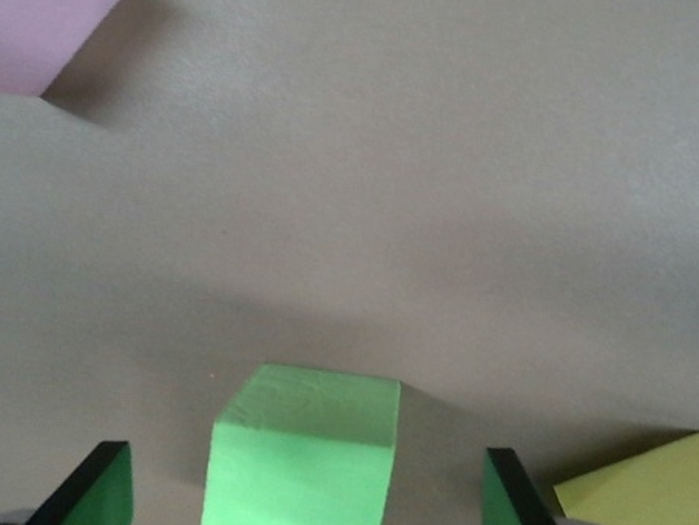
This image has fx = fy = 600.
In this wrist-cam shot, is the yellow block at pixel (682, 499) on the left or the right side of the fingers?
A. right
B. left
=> A
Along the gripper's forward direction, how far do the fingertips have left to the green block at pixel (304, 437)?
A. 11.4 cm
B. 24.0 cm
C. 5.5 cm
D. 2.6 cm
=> D
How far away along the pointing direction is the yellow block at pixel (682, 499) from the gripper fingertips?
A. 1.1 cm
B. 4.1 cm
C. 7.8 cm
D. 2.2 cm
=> B
